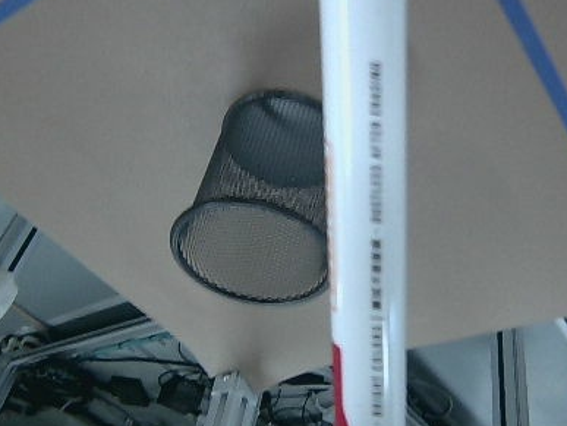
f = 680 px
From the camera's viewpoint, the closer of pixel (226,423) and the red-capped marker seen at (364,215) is the red-capped marker seen at (364,215).
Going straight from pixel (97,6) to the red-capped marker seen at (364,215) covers 12.6 inches.
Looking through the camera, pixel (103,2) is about 15.2 inches away.
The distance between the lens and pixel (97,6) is 15.3 inches.
